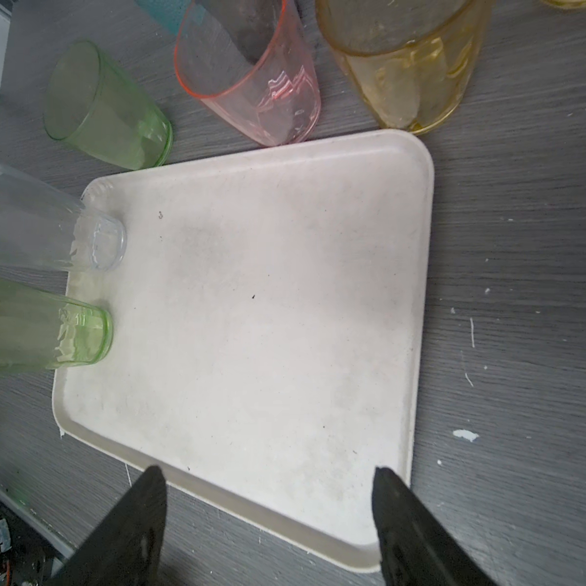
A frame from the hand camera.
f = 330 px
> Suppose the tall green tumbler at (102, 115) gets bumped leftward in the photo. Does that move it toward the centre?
No.
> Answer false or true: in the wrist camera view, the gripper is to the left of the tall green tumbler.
False.
